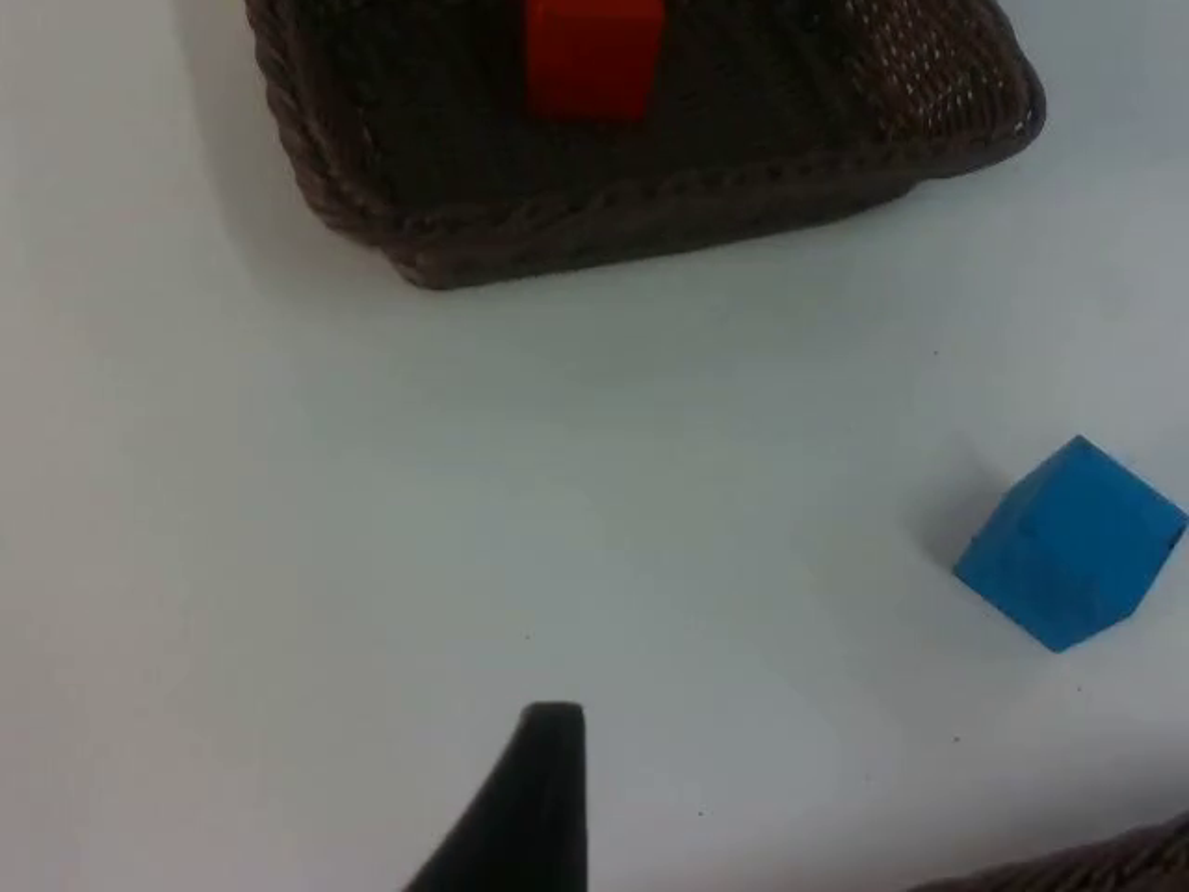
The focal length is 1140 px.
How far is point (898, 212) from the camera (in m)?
0.509
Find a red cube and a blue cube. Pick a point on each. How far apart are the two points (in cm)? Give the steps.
Red cube: at (591, 56), depth ≈ 44.5 cm
Blue cube: at (1072, 539), depth ≈ 39.3 cm
Difference across the image ≈ 24.7 cm
Depth difference = 44.5 - 39.3 = 5.2 cm
Straight-line distance = √(difference across the image² + depth difference²) = √(24.7² + 5.2²) = 25.2 cm
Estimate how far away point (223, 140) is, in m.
0.467
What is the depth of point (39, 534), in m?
0.385
